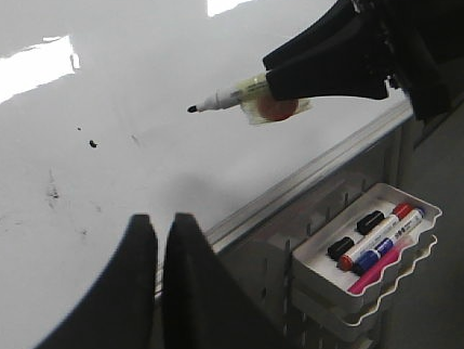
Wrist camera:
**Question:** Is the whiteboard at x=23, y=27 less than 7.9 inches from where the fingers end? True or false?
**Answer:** false

